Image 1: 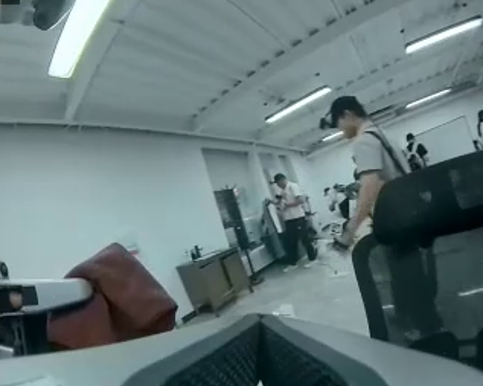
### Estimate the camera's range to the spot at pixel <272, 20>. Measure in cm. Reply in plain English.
The camera sees the spot at pixel <272, 20> at a depth of 216 centimeters.

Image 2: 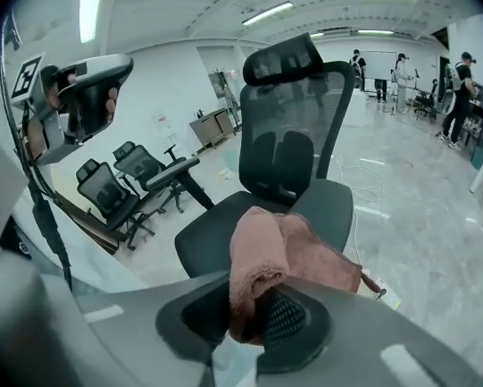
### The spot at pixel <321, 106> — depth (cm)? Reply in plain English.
Along the camera's viewing axis, the spot at pixel <321, 106> is 39 centimeters out.

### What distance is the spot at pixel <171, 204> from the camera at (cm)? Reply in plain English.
The spot at pixel <171, 204> has a depth from the camera of 191 centimeters.

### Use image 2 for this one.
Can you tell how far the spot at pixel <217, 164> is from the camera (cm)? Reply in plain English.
The distance from the camera to the spot at pixel <217, 164> comes out to 242 centimeters.

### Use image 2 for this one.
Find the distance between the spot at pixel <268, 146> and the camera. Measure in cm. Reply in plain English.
Looking through the camera, the spot at pixel <268, 146> is about 59 centimeters away.

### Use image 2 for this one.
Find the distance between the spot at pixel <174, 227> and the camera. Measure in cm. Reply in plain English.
Along the camera's viewing axis, the spot at pixel <174, 227> is 150 centimeters out.

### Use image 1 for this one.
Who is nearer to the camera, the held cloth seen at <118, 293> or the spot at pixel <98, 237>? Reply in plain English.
Between the spot at pixel <98, 237> and the held cloth seen at <118, 293>, the nearer to the camera turns out to be the held cloth seen at <118, 293>.

